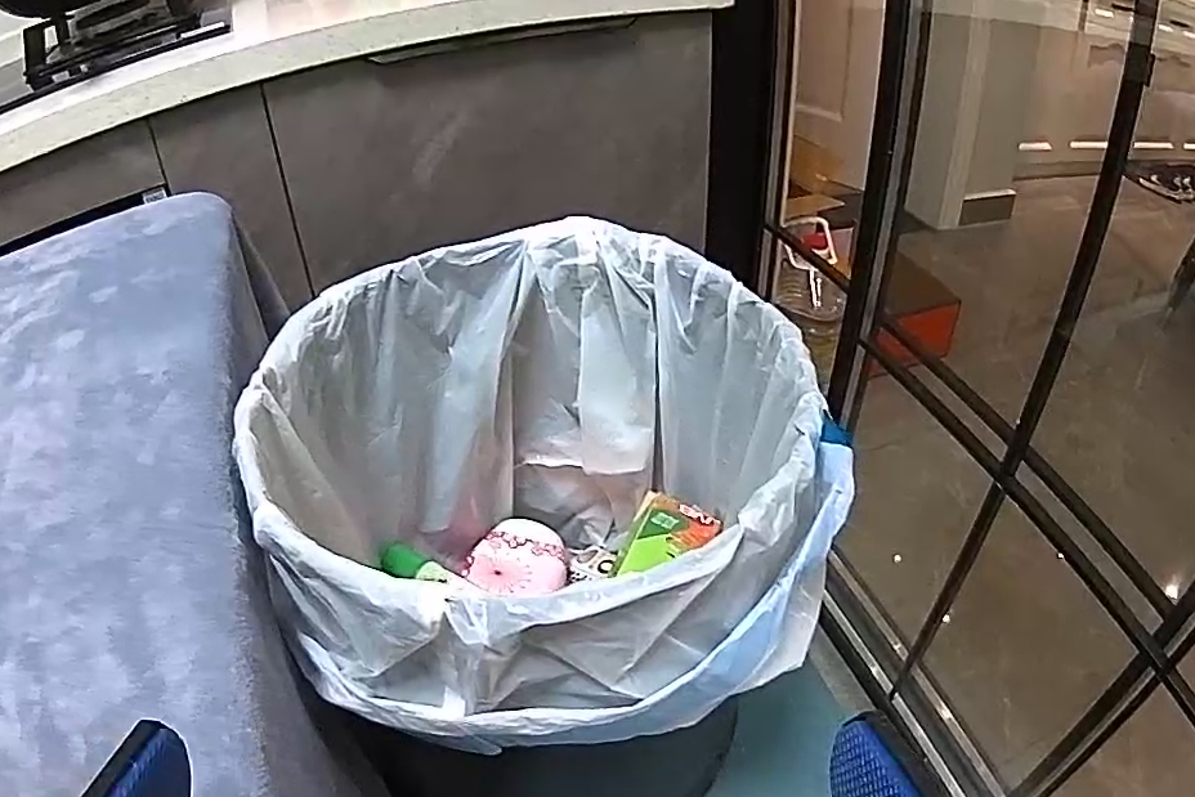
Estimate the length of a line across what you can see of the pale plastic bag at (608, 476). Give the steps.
Physical size ≈ 21.4 cm
Opposite edges: (270, 560), (830, 422)
Size in pixels = √((830 - 270)² + (560 - 422)²) = 577 px
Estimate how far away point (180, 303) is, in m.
0.413
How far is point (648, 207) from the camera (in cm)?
92.7
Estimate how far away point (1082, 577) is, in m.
0.582
